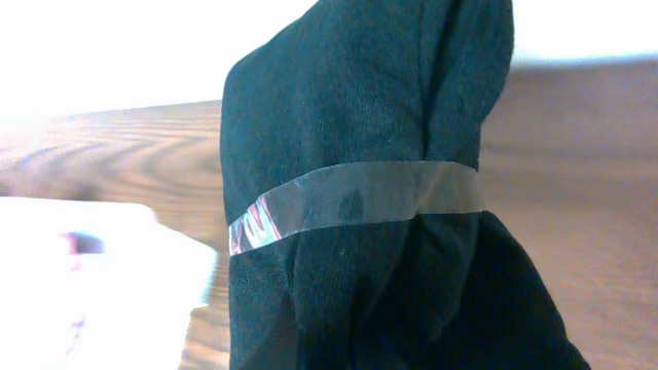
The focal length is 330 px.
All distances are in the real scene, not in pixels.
(1) Can you measure point (483, 64) to point (273, 327)? Reply in plain English.
Solution: 9.2 centimetres or so.
(2) Can you measure point (157, 243) to point (331, 170)? Reply in plain English.
Solution: 41.3 centimetres or so.
(3) Can you measure point (148, 222) to point (79, 90)? Reply in plain English.
Solution: 24.7 centimetres or so.
(4) does point (148, 222) sit further than 20 centimetres away from the lens
Solution: Yes
(5) How far away does point (483, 64) sit from the point where this was shot? Reply in plain English.
Solution: It's 9.8 centimetres away.
(6) From the camera, how far is point (512, 270)? Reply in plain English.
Solution: Estimated at 9.8 centimetres.
(7) In this image, is point (157, 243) over 60 centimetres away from the camera?
Solution: No
(8) Judging by depth only, is point (79, 90) nearer to the viewer than point (273, 327)?
Solution: No
